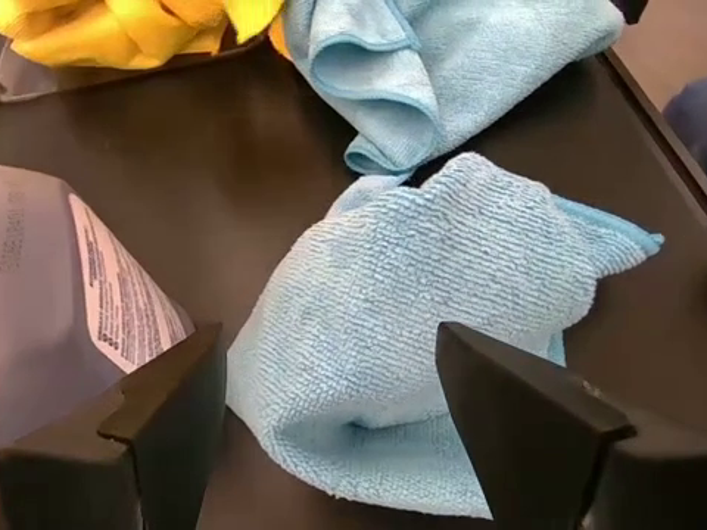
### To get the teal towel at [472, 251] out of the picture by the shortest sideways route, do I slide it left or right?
right

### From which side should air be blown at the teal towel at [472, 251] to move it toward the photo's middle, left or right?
right

